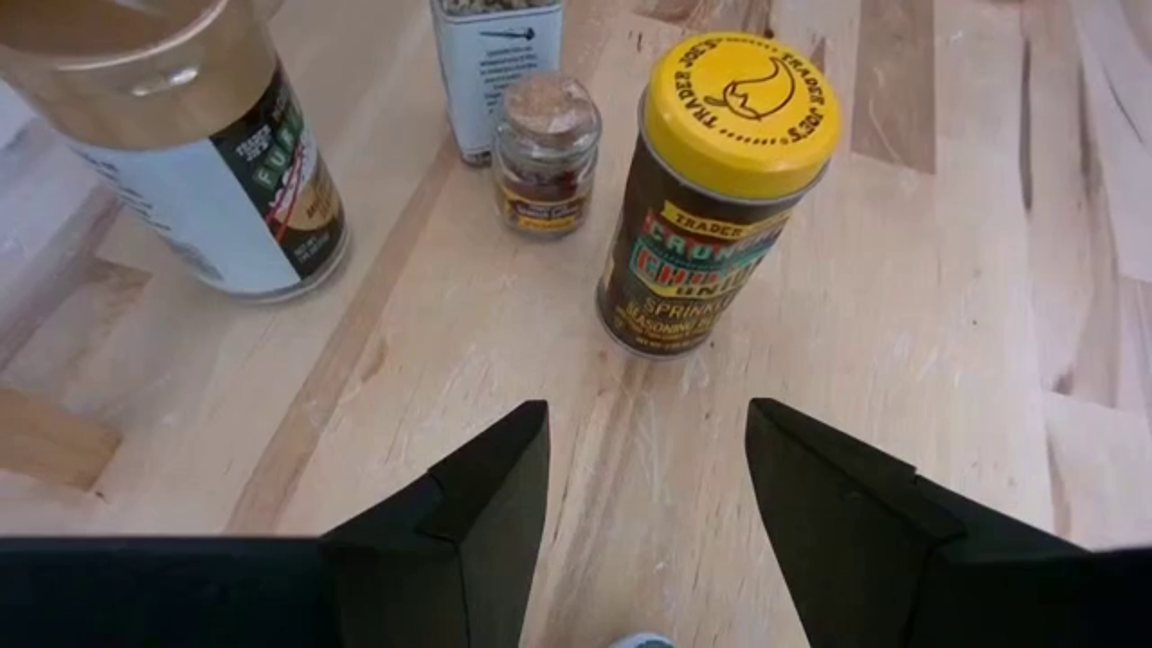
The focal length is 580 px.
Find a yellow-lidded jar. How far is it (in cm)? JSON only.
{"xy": [720, 189], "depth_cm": 14.0}
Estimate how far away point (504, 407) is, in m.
0.21
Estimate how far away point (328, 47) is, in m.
0.29
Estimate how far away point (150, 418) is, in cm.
20.0
